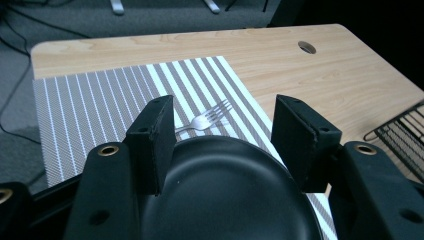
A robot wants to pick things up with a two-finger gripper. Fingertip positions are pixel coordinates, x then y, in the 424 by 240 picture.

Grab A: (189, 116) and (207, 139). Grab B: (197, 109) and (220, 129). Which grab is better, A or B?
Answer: B

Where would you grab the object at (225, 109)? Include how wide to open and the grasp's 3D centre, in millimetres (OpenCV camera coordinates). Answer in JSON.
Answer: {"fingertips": [[204, 106], [222, 128]], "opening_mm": 44, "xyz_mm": [2, -5, 325]}

